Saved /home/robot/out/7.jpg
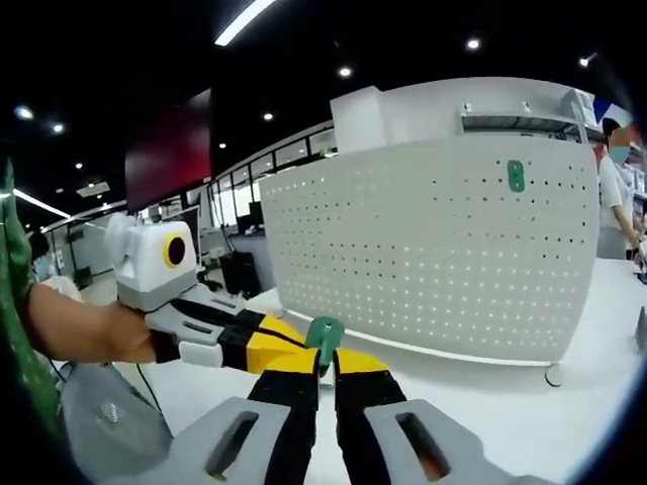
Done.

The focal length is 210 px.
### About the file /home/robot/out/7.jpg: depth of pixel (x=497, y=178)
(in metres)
0.21 m

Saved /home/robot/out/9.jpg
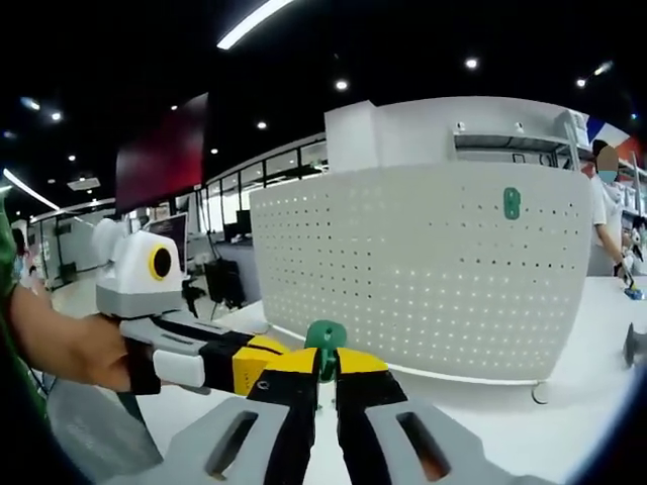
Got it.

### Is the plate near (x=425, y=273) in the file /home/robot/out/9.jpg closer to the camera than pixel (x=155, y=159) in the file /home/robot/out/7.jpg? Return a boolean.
True

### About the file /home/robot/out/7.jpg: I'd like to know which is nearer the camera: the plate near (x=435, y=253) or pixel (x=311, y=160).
The plate near (x=435, y=253)

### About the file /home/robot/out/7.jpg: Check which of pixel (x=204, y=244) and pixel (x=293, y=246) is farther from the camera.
Pixel (x=204, y=244)

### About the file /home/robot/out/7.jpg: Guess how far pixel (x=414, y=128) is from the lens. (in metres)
2.25 m

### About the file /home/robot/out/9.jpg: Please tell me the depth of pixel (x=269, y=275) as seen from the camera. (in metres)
0.52 m

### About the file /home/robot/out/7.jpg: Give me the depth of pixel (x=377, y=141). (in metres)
2.36 m

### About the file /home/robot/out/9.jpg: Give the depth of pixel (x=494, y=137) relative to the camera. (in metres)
1.43 m

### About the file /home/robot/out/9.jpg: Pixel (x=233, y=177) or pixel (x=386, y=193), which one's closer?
Pixel (x=386, y=193)

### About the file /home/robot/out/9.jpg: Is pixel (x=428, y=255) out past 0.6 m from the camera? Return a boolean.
False

